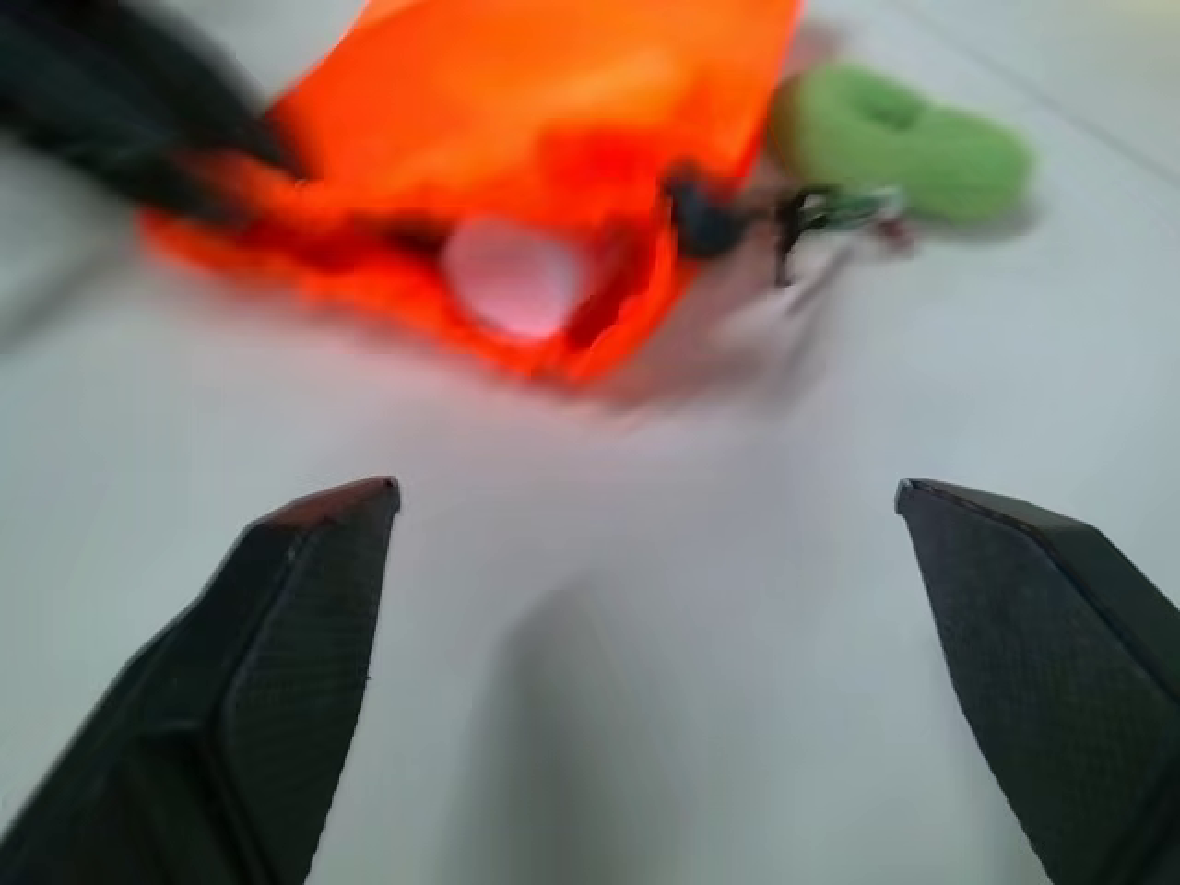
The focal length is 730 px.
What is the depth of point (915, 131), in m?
0.207
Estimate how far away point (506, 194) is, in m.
0.145
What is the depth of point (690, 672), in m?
0.128
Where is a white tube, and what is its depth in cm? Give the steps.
Pixel: (522, 277)
Endpoints: (443, 256), (580, 302)
Apparent size = sqrt((580 - 443)^2 + (302 - 256)^2) = 145 px
Real size ≈ 3.1 cm
Depth = focal length * real size / apparent size = 730 * 3.1 / 145 = 15.6 cm
